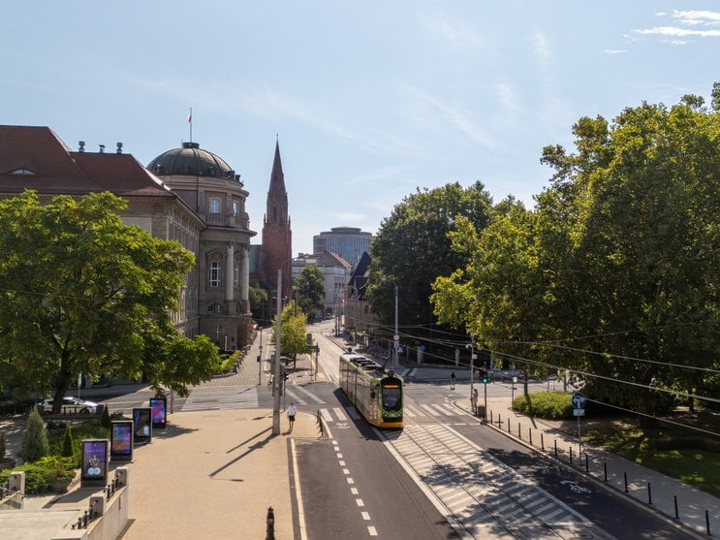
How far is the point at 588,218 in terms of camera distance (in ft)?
96.4

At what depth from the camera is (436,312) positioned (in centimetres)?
4829

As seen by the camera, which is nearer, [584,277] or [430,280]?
[584,277]

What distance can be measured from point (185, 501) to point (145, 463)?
6759 millimetres

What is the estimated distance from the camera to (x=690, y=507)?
2284cm

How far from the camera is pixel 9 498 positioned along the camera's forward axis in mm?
20697

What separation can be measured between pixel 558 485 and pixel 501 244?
39.8ft

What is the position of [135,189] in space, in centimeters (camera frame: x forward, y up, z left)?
(5833, 692, 1934)

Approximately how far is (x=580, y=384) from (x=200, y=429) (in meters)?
21.7

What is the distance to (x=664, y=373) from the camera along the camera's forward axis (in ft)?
94.3

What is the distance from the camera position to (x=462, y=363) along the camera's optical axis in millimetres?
72449

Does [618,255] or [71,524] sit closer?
[71,524]

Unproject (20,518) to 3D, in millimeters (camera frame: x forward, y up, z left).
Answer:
(18579, -6785, 9271)

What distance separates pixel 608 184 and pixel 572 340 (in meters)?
7.44

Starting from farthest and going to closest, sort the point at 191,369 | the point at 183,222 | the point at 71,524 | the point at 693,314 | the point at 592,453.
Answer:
the point at 183,222
the point at 191,369
the point at 592,453
the point at 693,314
the point at 71,524

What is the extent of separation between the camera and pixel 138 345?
118ft

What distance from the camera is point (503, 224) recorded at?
1395 inches

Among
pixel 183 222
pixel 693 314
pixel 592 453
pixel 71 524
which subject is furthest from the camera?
pixel 183 222

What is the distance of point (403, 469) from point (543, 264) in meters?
11.5

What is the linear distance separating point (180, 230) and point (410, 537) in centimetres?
4984

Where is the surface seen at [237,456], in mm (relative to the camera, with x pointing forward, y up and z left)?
(30784, -8478, 5556)

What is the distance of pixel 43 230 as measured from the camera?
116ft

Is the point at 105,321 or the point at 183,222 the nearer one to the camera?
the point at 105,321
